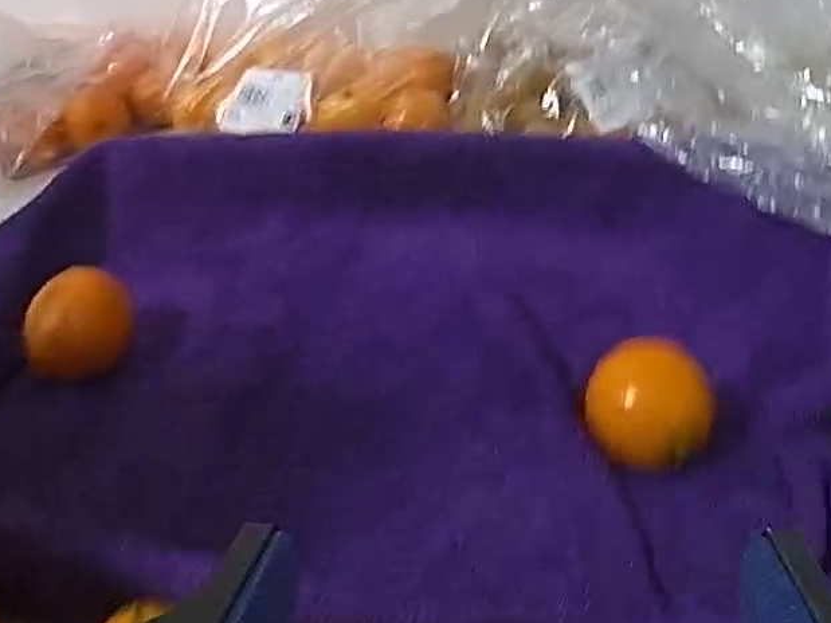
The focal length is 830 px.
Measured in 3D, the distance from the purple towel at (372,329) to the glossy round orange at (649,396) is 4.3 inches.
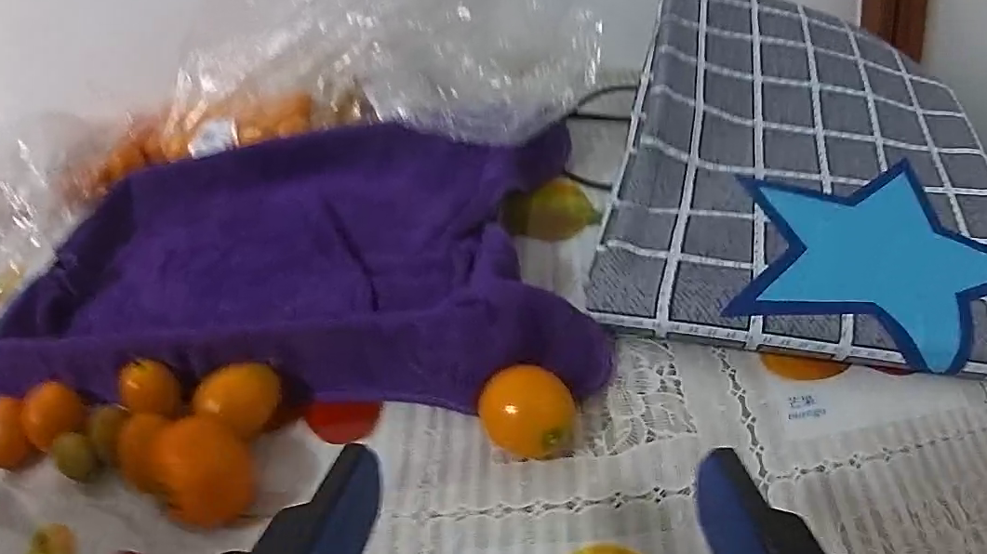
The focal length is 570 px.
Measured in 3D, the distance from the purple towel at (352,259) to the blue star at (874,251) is 10.5 inches.
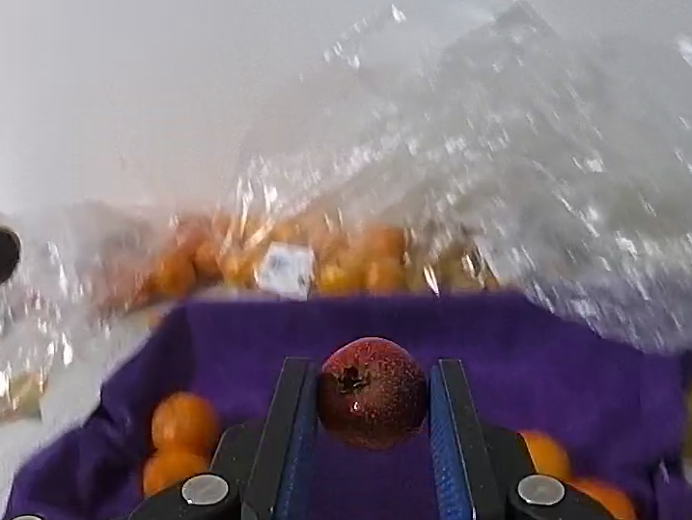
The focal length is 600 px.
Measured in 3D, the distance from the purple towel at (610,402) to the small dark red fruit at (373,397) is 8.7 inches.
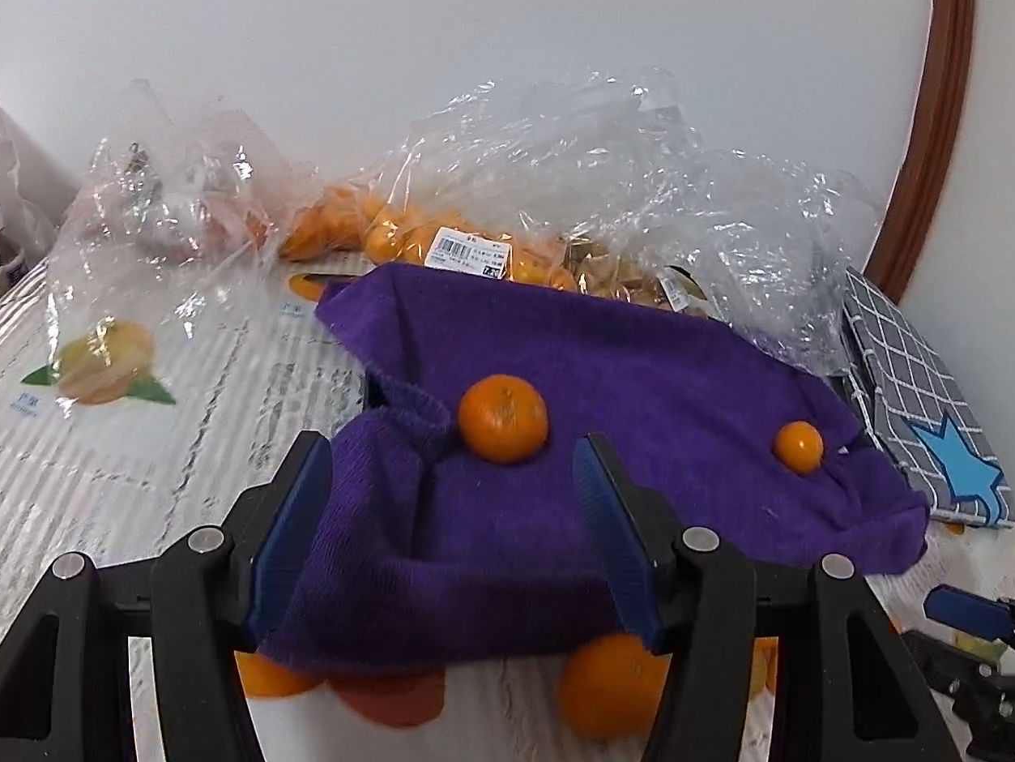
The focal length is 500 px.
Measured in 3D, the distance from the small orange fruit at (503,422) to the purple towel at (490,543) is 2.1 inches.
